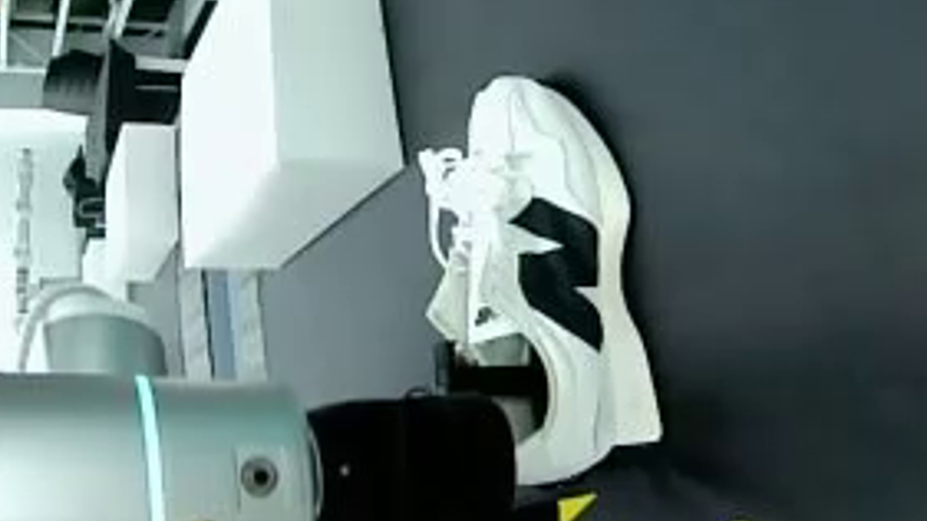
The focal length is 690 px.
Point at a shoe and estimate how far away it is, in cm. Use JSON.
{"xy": [532, 212], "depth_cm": 45.0}
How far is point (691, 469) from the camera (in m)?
0.423
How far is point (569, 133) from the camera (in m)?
0.454
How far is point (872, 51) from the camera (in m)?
0.317
